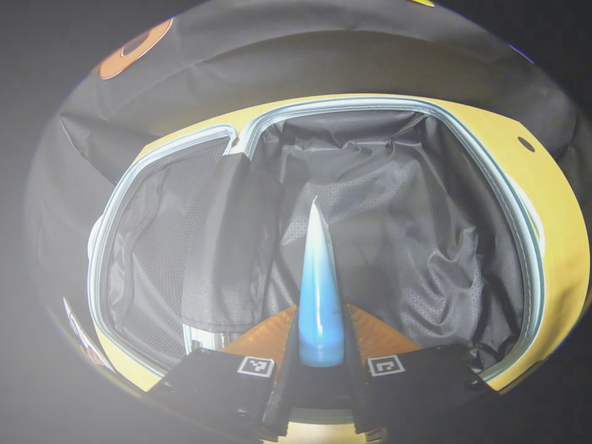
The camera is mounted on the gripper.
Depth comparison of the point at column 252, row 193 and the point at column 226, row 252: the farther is the point at column 252, row 193.
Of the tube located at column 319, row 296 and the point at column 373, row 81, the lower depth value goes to the tube located at column 319, row 296.
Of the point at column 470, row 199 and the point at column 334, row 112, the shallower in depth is the point at column 470, row 199.
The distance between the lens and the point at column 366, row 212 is 16 cm.
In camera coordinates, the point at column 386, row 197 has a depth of 17 cm.
